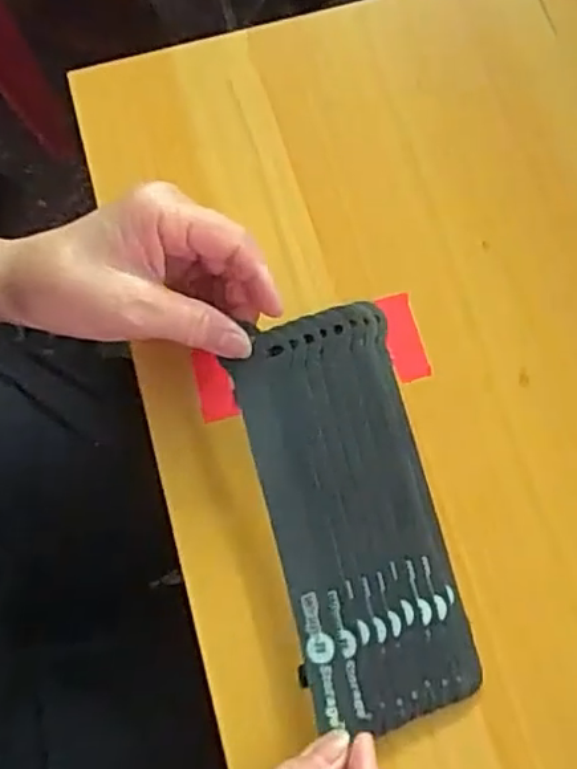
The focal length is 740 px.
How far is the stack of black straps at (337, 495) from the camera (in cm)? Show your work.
Edges: (293, 319), (406, 727)
Actual size ≈ 21.2 cm
Size in the image = sqrt((406 - 293)^2 + (727 - 319)^2) = 423 px
Distance from the camera = focal length * actual size / size in the image = 740 * 21.2 / 423 = 37.1 cm
